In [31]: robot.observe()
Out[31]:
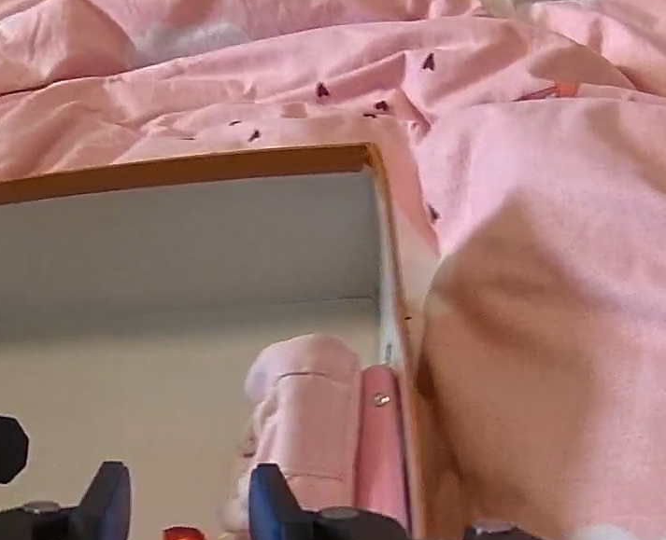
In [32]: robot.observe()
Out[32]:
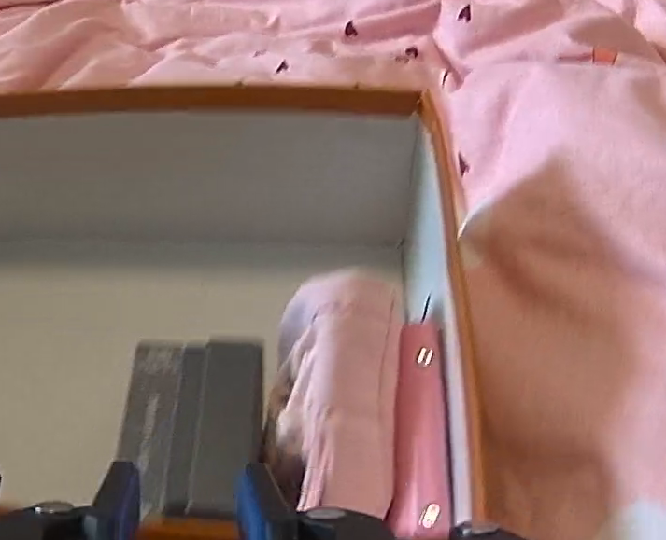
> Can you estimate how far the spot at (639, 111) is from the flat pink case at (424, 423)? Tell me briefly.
They're about 20.6 centimetres apart.
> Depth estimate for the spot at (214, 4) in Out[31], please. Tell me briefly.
Approximately 62.7 centimetres.
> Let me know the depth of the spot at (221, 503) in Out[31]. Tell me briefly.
The depth is 33.4 centimetres.
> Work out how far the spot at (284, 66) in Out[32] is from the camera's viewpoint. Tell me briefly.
Maybe 47.6 centimetres.
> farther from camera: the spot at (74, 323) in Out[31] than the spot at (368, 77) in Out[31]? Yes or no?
no
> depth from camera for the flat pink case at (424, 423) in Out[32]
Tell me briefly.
The camera is 26.1 centimetres from the flat pink case at (424, 423) in Out[32].
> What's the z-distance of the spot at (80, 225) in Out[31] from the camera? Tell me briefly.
It's roughly 37.3 centimetres from the lens.
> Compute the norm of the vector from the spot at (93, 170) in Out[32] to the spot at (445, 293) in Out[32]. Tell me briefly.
Best guess: 20.6 centimetres.
